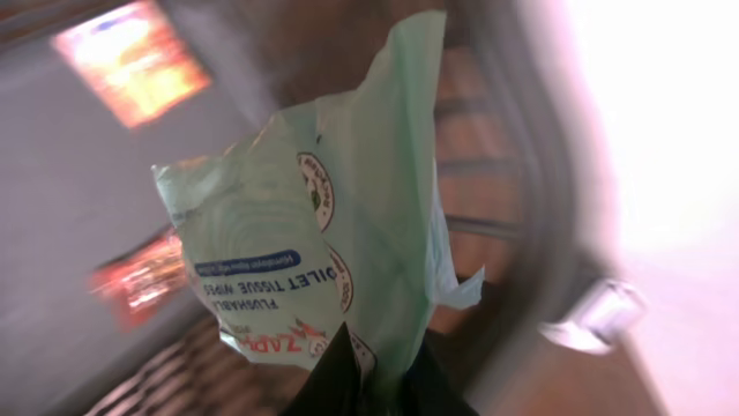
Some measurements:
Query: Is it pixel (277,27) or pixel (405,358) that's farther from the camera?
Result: Pixel (277,27).
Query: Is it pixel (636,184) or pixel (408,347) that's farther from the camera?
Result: Pixel (636,184).
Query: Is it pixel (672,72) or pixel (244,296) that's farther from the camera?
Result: Pixel (672,72).
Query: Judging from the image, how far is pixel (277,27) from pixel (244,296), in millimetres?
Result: 233 millimetres.
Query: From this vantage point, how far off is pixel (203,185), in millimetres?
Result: 123 millimetres.
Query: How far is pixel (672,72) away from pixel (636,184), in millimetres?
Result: 159 millimetres.
